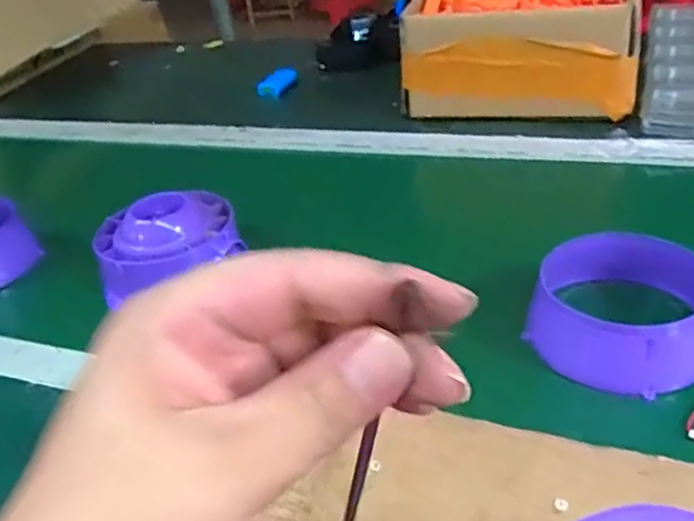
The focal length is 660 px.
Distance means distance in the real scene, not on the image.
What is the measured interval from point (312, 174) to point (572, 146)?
0.585 meters

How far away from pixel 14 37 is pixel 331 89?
0.511 m

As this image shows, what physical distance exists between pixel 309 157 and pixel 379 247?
208 mm

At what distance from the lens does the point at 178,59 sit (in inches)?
50.51

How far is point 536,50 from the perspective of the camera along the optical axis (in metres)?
0.762

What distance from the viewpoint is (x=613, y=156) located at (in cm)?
71.4

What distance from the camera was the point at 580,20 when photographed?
72.8 centimetres

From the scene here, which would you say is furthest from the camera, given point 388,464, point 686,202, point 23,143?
point 23,143

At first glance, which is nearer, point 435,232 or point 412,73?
point 412,73

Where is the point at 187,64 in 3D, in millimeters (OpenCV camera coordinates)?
(-307, -376, 1277)

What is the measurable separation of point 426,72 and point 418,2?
0.122 metres

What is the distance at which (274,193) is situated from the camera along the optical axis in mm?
1288

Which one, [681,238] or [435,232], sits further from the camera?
[435,232]

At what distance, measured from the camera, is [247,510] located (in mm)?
153

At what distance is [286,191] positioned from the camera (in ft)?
4.172

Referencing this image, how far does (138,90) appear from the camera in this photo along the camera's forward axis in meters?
1.297

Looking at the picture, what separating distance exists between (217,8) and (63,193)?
1787mm

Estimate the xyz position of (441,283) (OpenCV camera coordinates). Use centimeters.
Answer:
(2.4, 0.6, 16.8)

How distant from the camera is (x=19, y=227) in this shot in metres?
0.666

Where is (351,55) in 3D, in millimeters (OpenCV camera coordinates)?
(8, -340, 1104)

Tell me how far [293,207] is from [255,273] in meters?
1.116

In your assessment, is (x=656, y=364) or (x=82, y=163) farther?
(x=82, y=163)

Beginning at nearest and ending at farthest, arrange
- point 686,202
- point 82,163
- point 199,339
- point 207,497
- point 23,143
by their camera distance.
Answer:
point 207,497, point 199,339, point 686,202, point 23,143, point 82,163
